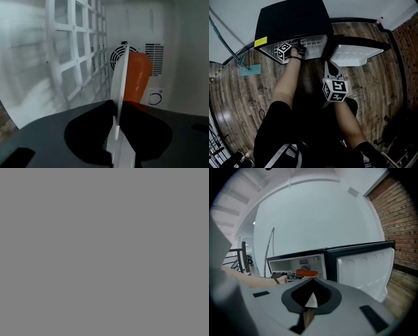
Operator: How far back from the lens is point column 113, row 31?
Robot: 17.4 centimetres
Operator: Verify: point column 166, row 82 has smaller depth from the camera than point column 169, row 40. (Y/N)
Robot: N
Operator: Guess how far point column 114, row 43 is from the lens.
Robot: 18.9 centimetres
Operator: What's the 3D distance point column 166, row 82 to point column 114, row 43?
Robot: 18.0 centimetres
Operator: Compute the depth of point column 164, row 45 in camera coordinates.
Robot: 15.9 centimetres
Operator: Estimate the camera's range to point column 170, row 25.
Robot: 13.0 centimetres
